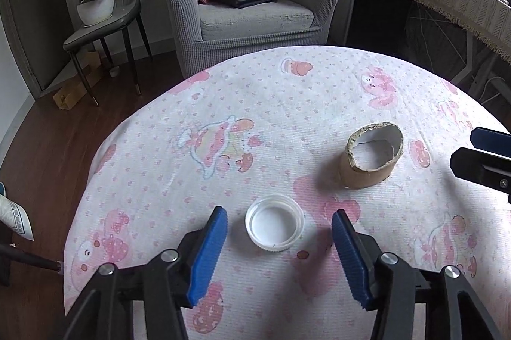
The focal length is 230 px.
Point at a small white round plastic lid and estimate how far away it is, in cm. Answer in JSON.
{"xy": [275, 228], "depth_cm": 12.3}
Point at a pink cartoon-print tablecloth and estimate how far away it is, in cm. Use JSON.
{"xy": [243, 101], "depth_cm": 19.0}
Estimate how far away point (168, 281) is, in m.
0.061
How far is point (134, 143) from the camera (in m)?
0.155
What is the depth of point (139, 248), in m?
0.108
